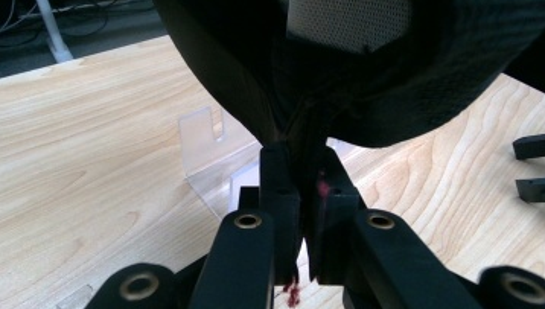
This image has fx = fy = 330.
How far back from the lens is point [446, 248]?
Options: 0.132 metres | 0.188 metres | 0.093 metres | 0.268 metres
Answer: 0.268 metres
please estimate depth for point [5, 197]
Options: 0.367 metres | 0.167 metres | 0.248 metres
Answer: 0.248 metres
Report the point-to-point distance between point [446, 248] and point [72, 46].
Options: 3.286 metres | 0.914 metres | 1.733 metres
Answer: 1.733 metres
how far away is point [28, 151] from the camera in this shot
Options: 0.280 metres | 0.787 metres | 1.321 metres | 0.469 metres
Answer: 0.280 metres
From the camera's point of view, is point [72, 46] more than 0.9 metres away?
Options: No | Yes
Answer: Yes
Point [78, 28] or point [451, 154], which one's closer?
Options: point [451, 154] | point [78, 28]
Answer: point [451, 154]
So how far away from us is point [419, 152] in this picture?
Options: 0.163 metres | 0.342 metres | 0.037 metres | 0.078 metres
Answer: 0.342 metres
